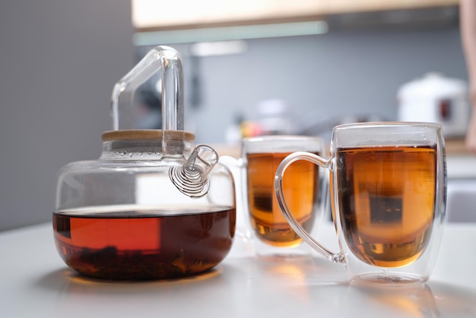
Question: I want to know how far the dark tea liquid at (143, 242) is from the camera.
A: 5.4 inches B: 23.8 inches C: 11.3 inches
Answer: B

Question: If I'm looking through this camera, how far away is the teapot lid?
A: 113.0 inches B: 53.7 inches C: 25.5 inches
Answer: C

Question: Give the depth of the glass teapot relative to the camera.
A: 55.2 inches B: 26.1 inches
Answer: B

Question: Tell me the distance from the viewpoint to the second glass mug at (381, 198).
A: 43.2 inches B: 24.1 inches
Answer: B

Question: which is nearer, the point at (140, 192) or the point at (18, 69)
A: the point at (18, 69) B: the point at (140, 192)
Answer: B

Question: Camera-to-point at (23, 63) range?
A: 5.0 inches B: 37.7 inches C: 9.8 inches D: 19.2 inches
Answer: B

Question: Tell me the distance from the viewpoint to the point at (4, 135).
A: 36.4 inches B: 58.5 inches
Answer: A

